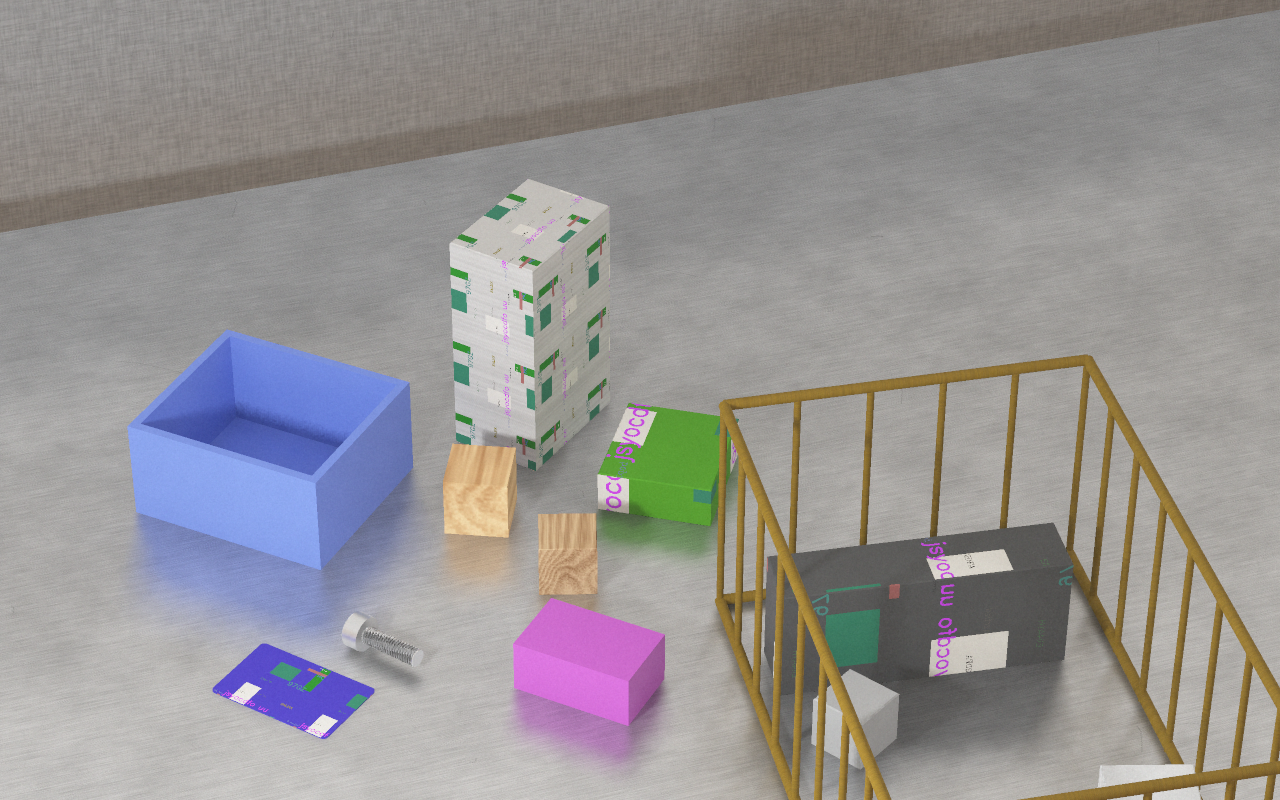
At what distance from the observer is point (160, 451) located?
7.266 ft

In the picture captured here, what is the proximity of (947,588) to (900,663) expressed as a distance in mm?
61

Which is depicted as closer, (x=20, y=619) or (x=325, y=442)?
(x=20, y=619)

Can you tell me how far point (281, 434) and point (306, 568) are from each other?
0.470ft

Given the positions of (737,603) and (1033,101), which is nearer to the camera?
(737,603)

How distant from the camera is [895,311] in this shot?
2.45 metres

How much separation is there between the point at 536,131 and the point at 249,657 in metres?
0.76

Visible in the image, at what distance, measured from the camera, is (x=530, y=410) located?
2266mm

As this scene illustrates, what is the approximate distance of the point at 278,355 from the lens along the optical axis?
7.507ft

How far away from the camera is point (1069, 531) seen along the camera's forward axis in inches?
86.80

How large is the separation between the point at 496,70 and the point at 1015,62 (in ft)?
1.34

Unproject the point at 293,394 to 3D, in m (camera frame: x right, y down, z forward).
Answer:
(-0.230, -0.004, 2.301)

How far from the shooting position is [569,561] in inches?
85.51

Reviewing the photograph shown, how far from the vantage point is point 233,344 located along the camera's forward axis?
7.550 ft

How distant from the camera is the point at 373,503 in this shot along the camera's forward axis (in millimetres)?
2254

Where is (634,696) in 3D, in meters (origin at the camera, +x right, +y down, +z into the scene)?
(-0.003, 0.178, 2.082)

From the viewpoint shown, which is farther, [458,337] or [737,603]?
[458,337]

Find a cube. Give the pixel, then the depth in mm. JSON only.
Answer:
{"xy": [480, 490], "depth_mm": 2215}
